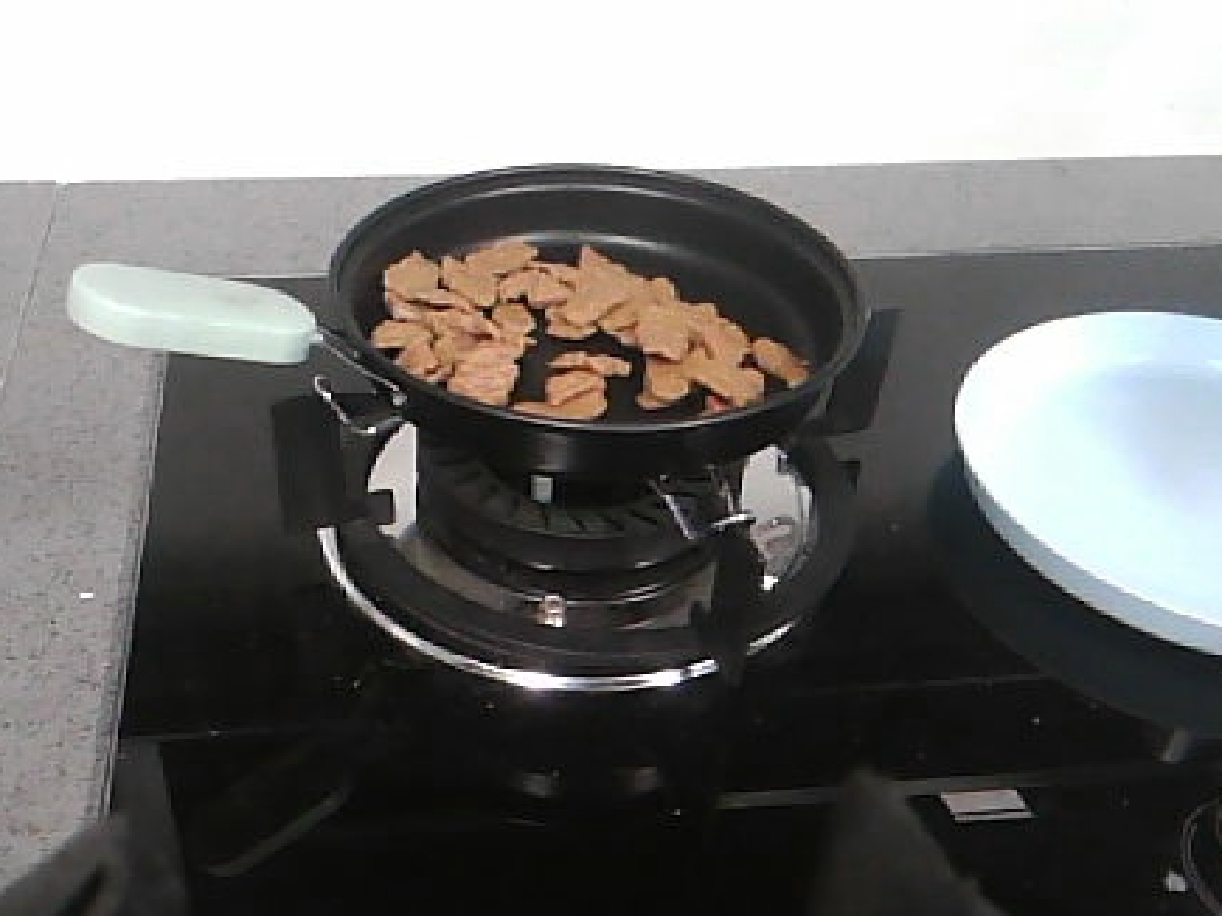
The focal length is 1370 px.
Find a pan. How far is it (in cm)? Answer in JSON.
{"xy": [731, 251], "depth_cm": 46.6}
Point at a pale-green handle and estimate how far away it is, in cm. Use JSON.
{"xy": [133, 307], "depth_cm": 34.2}
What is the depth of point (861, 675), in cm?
42.1
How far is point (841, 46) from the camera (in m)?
0.66
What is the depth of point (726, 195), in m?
0.47
